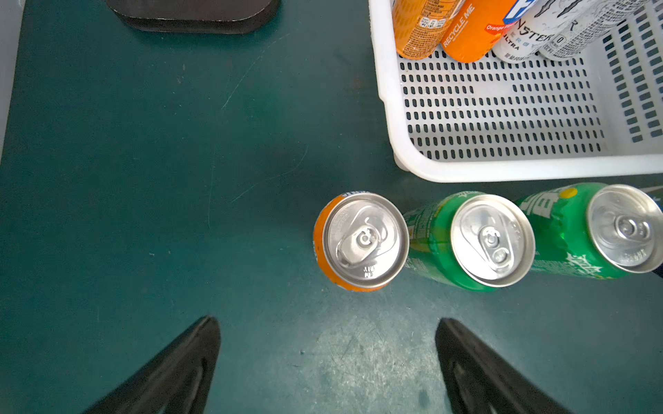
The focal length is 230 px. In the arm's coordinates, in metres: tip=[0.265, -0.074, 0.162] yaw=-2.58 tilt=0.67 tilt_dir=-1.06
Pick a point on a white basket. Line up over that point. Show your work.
White basket: pixel (489, 119)
Spot straight below the gripper: (323, 282)
Error right in the picture ≈ 0.201 m
Error up in the picture ≈ 0.175 m
Picture right, in the arm's axes = (cos(yaw), sin(yaw)) = (cos(-2.58), sin(-2.58)) = (-0.846, -0.533)
Picture up, in the arm's axes = (-sin(yaw), cos(yaw)) = (0.533, -0.846)
Move = error right · picture right + error up · picture up = 0.201 · (-0.846, -0.533) + 0.175 · (0.533, -0.846) = (-0.077, -0.255) m
Target = tip + move = (0.265, -0.074) + (-0.077, -0.255) = (0.188, -0.329) m
Length of the move = √((-0.077)² + (-0.255)²) = 0.266 m
Lined up before moving (within 0.02 m)? 0.266 ≥ 0.02, so no
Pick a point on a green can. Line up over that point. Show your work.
Green can: pixel (470, 233)
Spot straight below the gripper: (323, 282)
Error right in the picture ≈ 0.092 m
Error up in the picture ≈ 0.040 m
Picture right, in the arm's axes = (cos(yaw), sin(yaw)) = (cos(-2.58), sin(-2.58)) = (-0.846, -0.533)
Picture up, in the arm's axes = (-sin(yaw), cos(yaw)) = (0.533, -0.846)
Move = error right · picture right + error up · picture up = 0.092 · (-0.846, -0.533) + 0.040 · (0.533, -0.846) = (-0.057, -0.083) m
Target = tip + move = (0.265, -0.074) + (-0.057, -0.083) = (0.208, -0.157) m
Length of the move = √((-0.057)² + (-0.083)²) = 0.101 m
Lined up before moving (within 0.02 m)? 0.101 ≥ 0.02, so no
